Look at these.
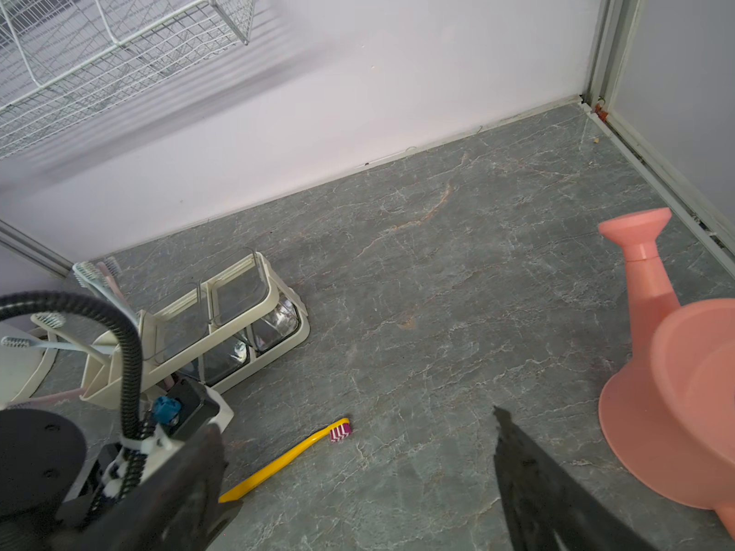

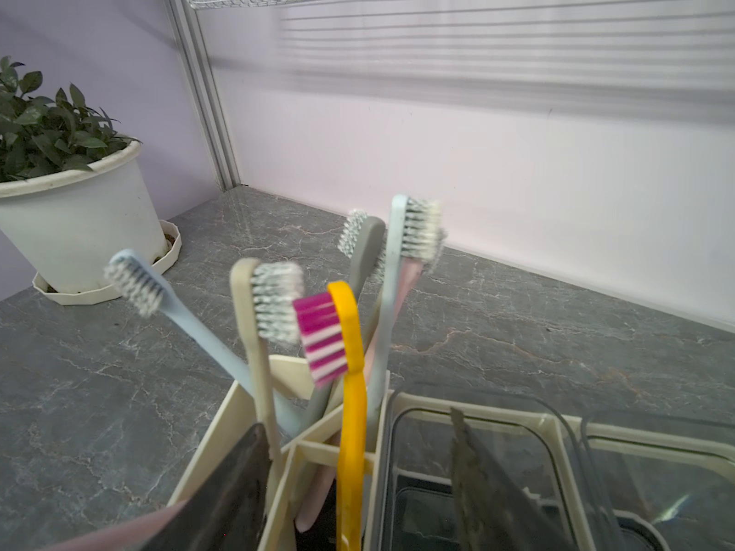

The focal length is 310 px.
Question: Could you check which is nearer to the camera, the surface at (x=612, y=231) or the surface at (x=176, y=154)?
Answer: The surface at (x=612, y=231)

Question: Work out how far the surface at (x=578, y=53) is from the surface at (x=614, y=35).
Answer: Around 0.026 m

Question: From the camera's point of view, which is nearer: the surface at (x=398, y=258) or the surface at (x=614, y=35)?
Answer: The surface at (x=398, y=258)

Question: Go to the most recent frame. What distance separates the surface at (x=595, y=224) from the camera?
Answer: Around 0.341 m

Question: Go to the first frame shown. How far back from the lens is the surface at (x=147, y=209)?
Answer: Around 0.626 m

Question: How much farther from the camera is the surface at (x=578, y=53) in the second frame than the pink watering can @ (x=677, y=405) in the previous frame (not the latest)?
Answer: 0.104 m

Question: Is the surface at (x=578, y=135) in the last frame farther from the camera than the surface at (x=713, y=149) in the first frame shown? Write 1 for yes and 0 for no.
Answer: 0

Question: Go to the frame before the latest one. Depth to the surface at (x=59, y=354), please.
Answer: Around 0.553 m

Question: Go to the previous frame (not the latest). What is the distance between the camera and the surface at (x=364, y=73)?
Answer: Around 0.463 m

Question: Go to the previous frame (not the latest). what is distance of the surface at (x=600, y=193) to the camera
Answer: Around 0.397 m

